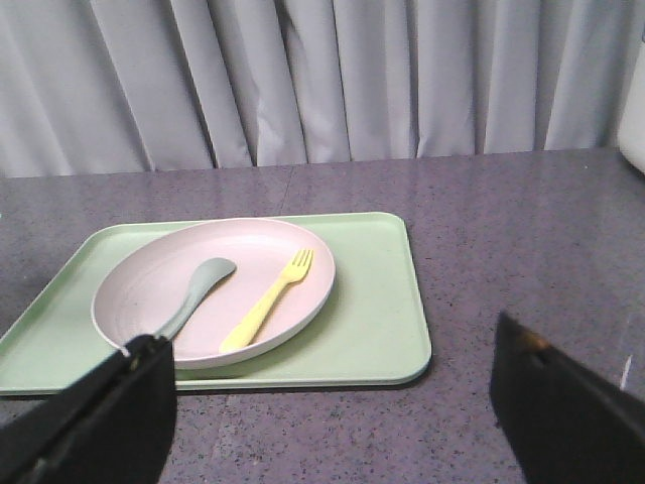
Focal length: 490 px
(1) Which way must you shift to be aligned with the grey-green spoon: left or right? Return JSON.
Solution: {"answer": "left"}
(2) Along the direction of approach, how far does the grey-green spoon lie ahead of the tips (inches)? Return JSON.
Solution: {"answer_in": 14.2}
